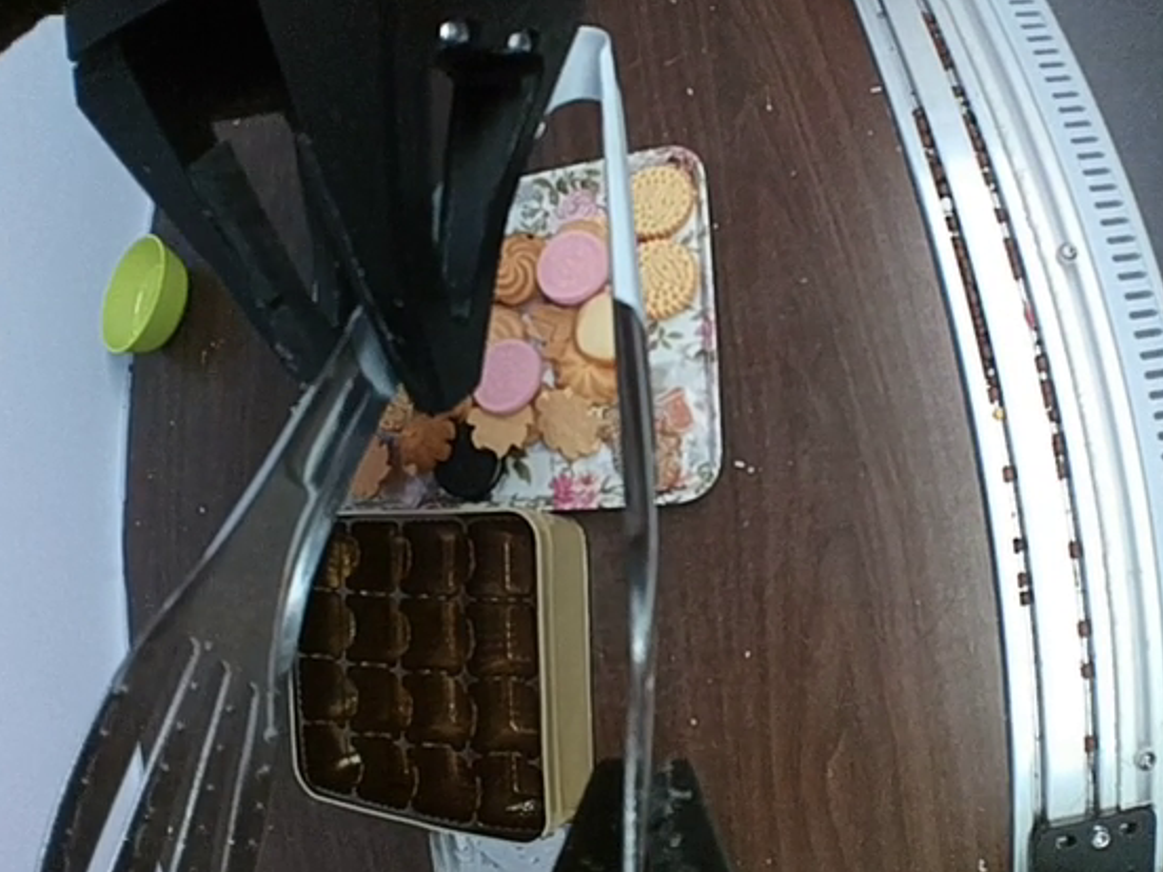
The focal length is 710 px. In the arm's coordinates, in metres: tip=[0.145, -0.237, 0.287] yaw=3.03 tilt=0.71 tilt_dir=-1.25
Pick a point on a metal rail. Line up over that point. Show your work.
Metal rail: at (1039, 426)
Spot straight below the gripper: (824, 633)
Gap right in the image ≈ 0.119 m
Gap up in the image ≈ 0.101 m
Image right, in the arm's axes = (cos(yaw), sin(yaw)) = (cos(3.03), sin(3.03)) = (-0.994, 0.111)
Image up, in the arm's axes = (-sin(yaw), cos(yaw)) = (-0.111, -0.994)
Move = gap right × image right + gap up × image up = 0.119 × (-0.994, 0.111) + 0.101 × (-0.111, -0.994) = (-0.129, -0.087) m
Target = tip + move = (0.145, -0.237) + (-0.129, -0.087) = (0.016, -0.324) m
Distance to move = √((-0.129)² + (-0.087)²) = 0.156 m
Already lined up (within 0.02 m)? 0.156 ≥ 0.02, so no
